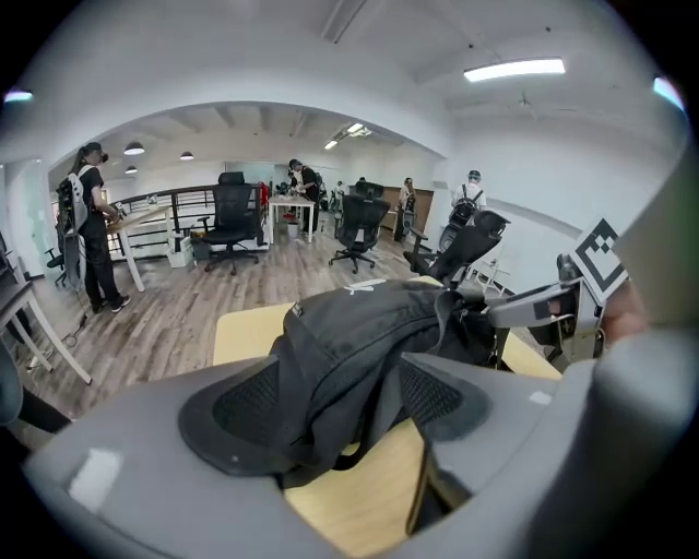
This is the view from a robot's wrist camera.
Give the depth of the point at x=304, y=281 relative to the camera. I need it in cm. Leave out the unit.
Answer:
184
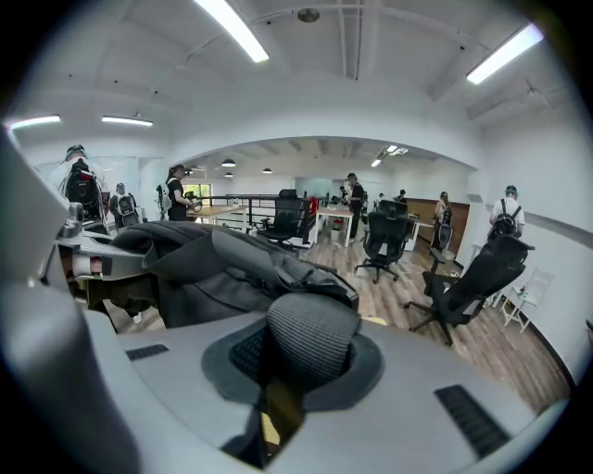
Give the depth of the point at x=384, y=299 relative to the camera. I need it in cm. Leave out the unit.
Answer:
147
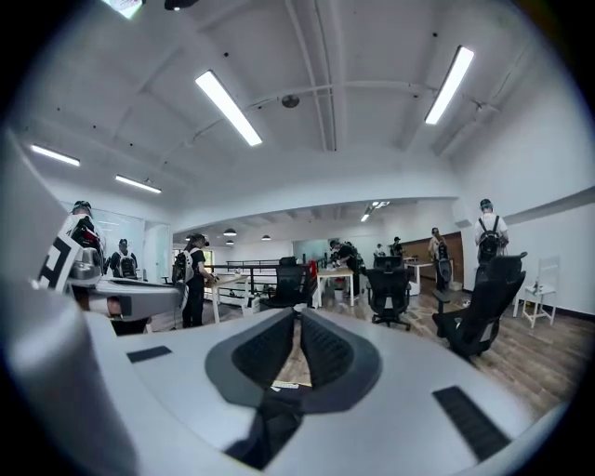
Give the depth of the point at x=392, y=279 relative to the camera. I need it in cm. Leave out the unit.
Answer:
143
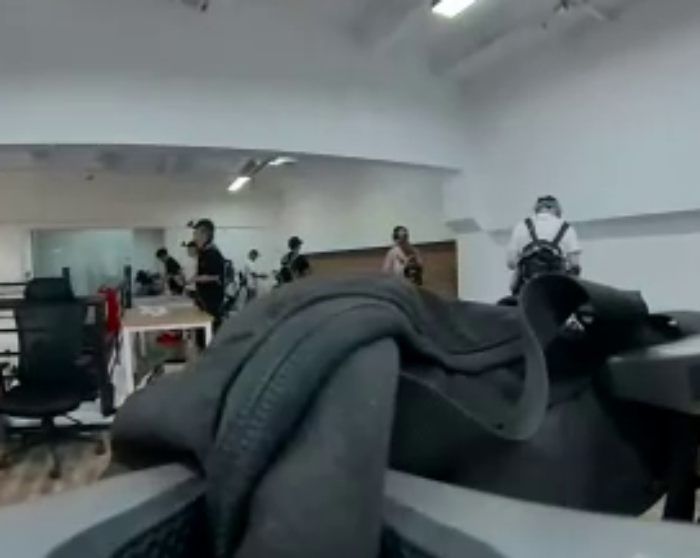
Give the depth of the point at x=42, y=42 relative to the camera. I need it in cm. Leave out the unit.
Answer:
207
